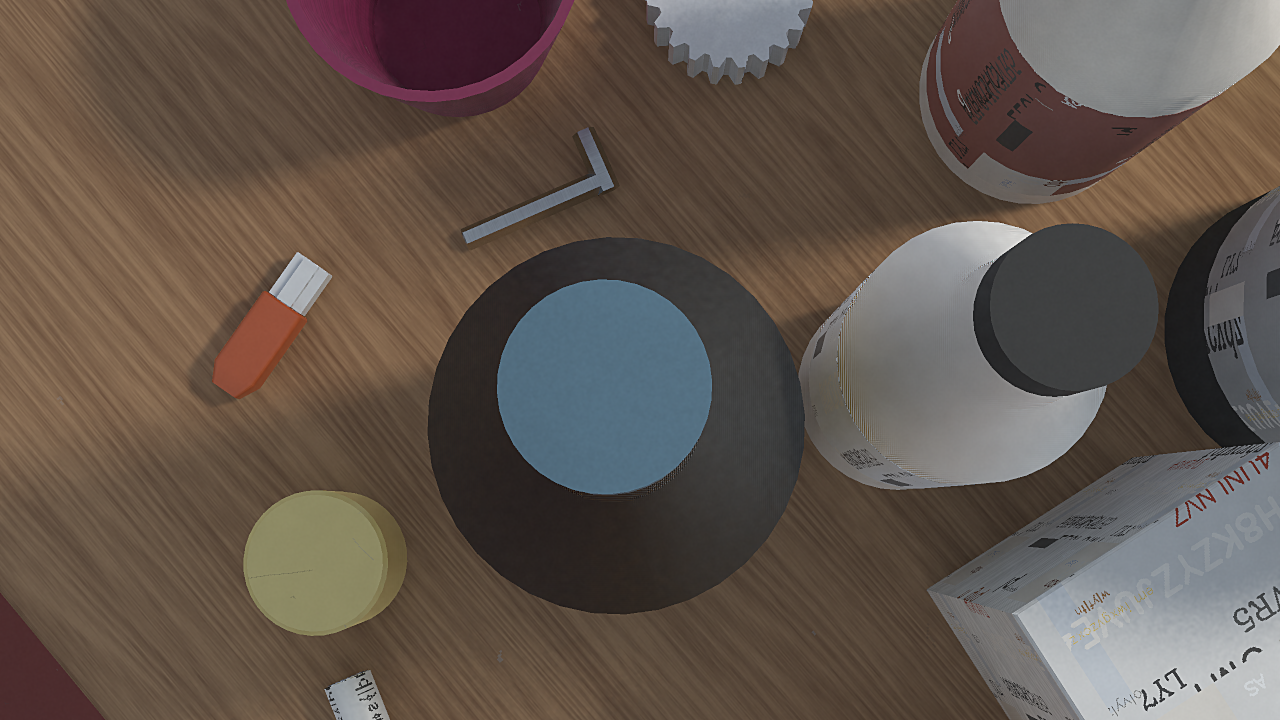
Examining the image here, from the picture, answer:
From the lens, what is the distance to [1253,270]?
48.2 centimetres

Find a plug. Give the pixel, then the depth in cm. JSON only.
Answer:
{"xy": [269, 328], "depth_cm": 55.0}

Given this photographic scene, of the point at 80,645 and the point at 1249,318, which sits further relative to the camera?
the point at 80,645

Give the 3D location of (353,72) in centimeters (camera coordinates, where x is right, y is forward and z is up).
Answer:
(-7.6, 49.1, 7.6)

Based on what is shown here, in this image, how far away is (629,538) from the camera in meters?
0.34

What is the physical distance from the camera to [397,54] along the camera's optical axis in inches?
22.21

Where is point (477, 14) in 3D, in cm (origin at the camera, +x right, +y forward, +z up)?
(-5.0, 56.5, 10.5)

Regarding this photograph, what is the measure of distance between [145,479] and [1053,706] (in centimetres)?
27.6

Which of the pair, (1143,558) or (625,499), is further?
(1143,558)

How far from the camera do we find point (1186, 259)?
55.9 centimetres

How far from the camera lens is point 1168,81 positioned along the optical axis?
41.4 cm

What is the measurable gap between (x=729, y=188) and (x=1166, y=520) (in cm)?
18.9

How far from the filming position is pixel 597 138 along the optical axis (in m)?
0.56

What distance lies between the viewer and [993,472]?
0.41 m

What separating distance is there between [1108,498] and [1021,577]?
53mm

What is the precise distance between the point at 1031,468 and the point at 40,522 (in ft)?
1.00

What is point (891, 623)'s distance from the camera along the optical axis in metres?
0.55

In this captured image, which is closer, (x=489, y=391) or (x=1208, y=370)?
(x=489, y=391)

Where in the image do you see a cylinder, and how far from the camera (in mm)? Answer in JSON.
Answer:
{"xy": [324, 561], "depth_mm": 511}
